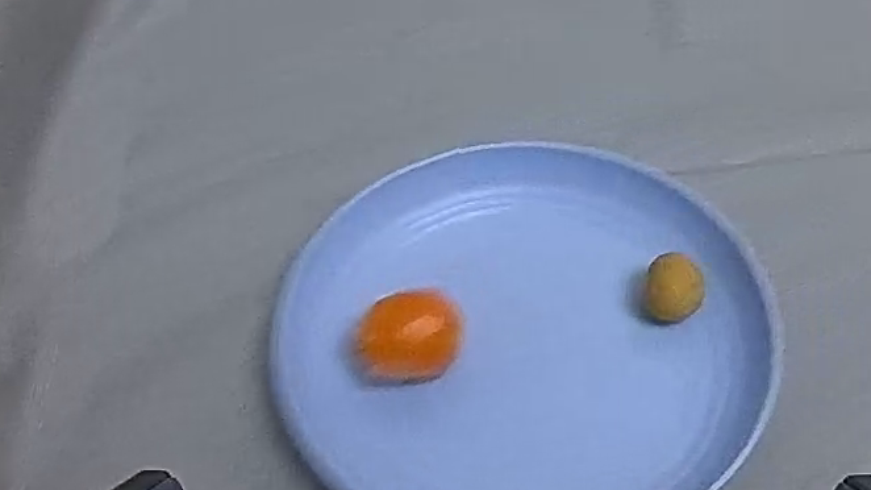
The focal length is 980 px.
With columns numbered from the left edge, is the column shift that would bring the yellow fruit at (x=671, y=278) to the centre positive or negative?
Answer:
negative
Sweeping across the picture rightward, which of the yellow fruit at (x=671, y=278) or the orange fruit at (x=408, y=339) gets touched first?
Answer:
the orange fruit
